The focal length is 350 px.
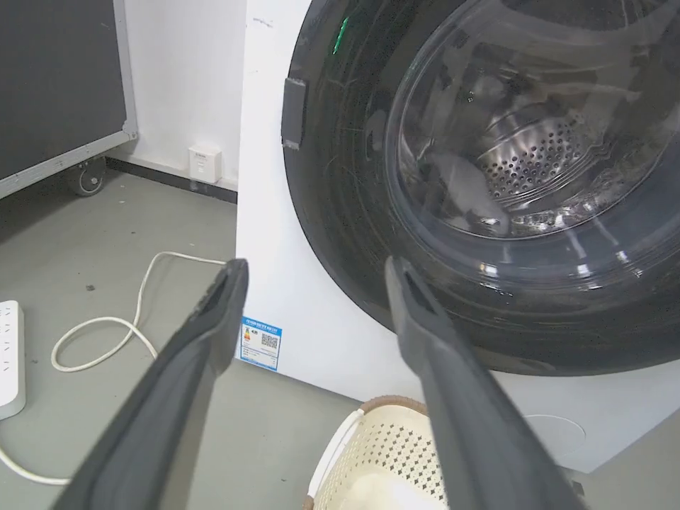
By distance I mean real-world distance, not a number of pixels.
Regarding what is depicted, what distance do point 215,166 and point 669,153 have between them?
3.282 ft

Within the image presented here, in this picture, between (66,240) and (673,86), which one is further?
(66,240)

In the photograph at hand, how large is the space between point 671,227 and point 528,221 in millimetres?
121

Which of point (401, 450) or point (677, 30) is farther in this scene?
point (401, 450)

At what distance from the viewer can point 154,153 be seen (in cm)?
107.4

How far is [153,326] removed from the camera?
0.659 m

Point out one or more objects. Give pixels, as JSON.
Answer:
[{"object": "bulging glass window", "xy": [550, 142]}]

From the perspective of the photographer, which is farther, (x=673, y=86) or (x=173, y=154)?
(x=173, y=154)

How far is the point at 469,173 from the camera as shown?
37.9 centimetres

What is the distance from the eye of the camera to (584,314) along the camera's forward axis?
36.0 cm

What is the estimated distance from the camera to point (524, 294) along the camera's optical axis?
0.376 metres

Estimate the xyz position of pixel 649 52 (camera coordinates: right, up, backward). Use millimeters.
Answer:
(254, 165, -276)

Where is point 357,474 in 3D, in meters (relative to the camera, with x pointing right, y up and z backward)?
(0.024, -0.318, -0.504)

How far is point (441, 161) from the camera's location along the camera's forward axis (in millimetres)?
377

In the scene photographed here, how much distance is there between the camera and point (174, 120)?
993mm

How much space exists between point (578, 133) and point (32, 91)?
3.212 ft

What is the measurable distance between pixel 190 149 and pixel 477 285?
3.089 feet

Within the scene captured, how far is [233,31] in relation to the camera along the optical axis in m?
0.822
